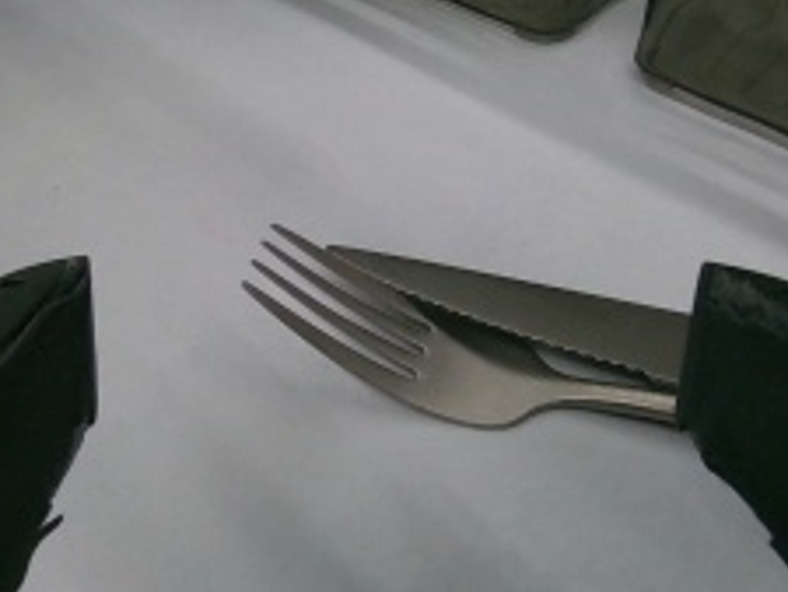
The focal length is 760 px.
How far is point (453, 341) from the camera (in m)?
0.157
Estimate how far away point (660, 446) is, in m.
0.141
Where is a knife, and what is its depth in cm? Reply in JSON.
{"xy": [628, 338], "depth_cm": 14.9}
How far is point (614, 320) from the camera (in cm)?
15.2
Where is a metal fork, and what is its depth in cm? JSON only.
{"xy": [464, 373], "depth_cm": 15.4}
